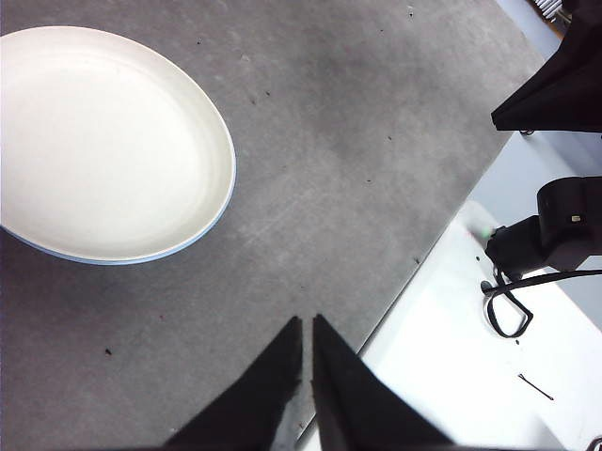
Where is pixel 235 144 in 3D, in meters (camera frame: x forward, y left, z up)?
(0.417, 0.071, 0.080)

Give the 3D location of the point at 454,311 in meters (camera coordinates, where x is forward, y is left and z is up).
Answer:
(0.473, -0.162, -0.094)

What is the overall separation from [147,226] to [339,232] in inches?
7.64

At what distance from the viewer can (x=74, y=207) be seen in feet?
0.983

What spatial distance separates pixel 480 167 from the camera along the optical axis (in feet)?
1.982

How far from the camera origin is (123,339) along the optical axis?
0.311 meters

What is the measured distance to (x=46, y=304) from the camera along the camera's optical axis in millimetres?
296

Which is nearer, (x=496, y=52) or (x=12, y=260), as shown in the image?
(x=12, y=260)

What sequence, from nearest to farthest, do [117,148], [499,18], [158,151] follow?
[117,148] < [158,151] < [499,18]

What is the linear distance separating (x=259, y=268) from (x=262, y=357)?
291 millimetres

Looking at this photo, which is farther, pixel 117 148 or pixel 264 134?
pixel 264 134

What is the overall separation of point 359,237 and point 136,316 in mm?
233

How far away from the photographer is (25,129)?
298 millimetres

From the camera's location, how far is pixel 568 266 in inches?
17.44

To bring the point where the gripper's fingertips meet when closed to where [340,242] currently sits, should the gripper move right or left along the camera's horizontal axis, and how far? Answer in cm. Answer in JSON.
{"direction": "right", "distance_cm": 3.3}

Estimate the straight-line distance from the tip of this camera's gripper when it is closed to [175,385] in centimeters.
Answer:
23.5

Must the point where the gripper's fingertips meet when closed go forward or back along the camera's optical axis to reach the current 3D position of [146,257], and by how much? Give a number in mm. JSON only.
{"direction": "forward", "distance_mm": 184}

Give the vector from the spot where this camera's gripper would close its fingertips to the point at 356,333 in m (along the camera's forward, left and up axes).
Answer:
(0.284, -0.045, -0.073)

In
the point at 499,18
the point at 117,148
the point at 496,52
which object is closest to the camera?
the point at 117,148

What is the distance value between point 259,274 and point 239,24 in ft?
0.951

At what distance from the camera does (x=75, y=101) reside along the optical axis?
1.105 feet

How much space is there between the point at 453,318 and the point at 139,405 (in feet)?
1.063

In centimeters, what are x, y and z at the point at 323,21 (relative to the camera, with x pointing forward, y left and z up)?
(55.8, -2.0, 26.7)

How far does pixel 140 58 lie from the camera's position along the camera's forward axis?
1.242 feet

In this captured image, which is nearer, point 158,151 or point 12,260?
point 12,260

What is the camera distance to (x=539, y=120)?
319mm

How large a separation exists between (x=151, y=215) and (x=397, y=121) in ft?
1.147
